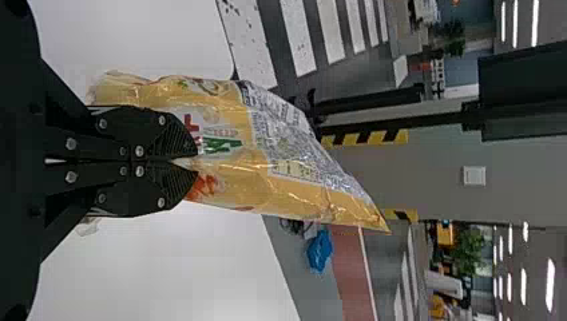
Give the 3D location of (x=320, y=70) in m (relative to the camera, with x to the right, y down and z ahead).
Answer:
(0.301, -0.834, 2.716)

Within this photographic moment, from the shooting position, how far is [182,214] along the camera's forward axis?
456 millimetres

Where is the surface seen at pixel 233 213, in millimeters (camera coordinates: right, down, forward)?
(-105, 104, 558)

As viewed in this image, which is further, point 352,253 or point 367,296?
point 367,296

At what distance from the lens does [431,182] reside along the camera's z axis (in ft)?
6.479

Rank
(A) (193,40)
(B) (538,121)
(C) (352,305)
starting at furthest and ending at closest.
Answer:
(C) (352,305), (B) (538,121), (A) (193,40)

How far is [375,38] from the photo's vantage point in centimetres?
459.5

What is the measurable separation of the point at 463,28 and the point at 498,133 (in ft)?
42.701

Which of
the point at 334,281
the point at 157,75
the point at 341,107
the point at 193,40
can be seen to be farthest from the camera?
the point at 334,281

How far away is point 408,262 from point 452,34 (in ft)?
32.348

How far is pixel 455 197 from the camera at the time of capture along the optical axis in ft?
6.360

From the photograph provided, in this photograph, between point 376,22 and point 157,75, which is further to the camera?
point 376,22

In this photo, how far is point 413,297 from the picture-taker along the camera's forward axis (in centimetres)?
672.1

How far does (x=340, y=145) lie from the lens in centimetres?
217.6

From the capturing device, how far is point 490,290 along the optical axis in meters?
11.236

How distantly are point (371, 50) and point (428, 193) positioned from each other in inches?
119.05

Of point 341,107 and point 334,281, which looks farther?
point 334,281

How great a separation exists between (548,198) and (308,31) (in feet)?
6.822

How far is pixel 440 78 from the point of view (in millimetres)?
12314

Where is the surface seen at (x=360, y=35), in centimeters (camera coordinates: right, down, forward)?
(97.5, -167.2, 390.3)

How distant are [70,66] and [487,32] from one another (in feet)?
46.865

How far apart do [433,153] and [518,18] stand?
848.0 cm

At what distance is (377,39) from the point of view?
4.781 meters
